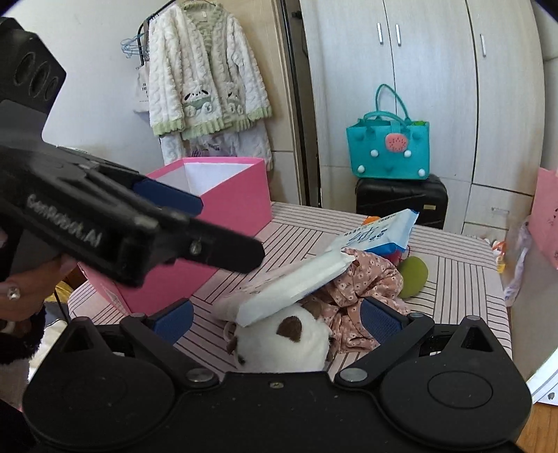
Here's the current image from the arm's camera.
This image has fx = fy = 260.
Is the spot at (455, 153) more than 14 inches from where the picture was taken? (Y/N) Y
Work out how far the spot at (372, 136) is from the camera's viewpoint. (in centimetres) 79.3 centimetres
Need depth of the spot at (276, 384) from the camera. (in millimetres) 56 millimetres
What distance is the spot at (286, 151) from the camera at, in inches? 51.0 inches
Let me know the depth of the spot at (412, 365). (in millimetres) 53 millimetres
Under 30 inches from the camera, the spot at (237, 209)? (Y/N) Y
